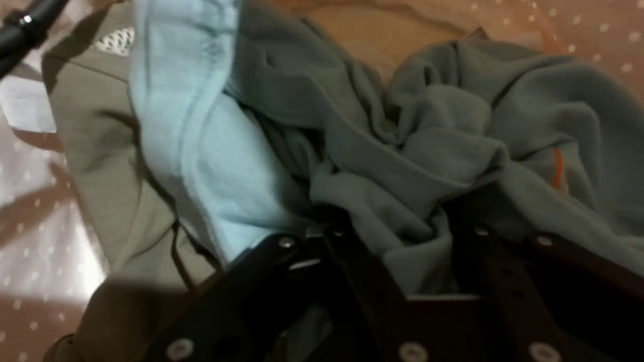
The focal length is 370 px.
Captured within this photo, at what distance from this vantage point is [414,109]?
141 millimetres

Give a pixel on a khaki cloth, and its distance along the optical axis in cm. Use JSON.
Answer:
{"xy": [105, 165], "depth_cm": 14.8}

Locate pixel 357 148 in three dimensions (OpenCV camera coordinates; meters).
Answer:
(0.011, -0.011, 0.127)

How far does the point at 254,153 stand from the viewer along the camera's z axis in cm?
13.8

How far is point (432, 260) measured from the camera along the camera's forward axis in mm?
112

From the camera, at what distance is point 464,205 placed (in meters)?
0.142

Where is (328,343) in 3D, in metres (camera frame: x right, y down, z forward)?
(0.001, 0.036, 0.083)

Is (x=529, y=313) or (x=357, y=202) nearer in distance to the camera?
(x=529, y=313)

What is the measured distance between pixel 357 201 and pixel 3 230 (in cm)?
27.6

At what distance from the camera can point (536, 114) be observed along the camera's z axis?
0.516 ft

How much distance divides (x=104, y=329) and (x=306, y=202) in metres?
0.090

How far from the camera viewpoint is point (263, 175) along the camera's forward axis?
136 millimetres

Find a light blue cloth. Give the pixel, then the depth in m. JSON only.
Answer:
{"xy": [202, 125], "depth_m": 0.131}

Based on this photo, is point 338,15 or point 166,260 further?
point 338,15

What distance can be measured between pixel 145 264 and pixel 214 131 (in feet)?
0.198

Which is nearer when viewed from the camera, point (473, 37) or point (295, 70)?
point (295, 70)

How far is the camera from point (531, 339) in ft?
0.237

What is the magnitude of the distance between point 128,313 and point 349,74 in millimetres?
127

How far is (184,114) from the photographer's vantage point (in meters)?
0.132
